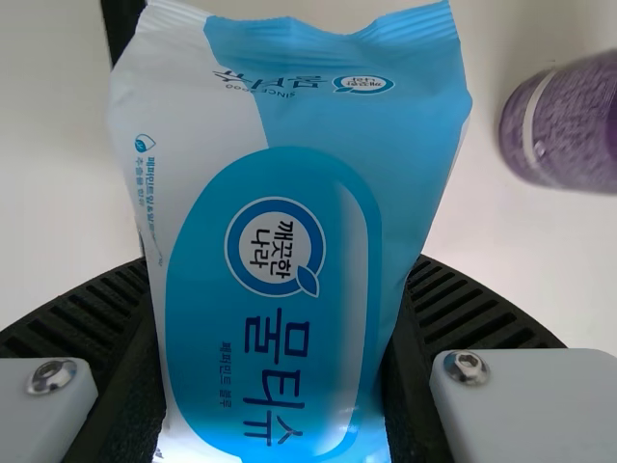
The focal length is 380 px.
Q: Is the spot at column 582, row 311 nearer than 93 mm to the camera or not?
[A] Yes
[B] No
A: [B]
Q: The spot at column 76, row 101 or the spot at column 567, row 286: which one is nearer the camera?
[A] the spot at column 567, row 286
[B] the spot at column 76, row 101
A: [B]
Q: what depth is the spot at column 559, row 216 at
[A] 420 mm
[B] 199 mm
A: [B]
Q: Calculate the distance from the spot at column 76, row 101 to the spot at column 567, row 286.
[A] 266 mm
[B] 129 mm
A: [A]
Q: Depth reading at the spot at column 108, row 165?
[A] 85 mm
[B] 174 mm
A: [B]
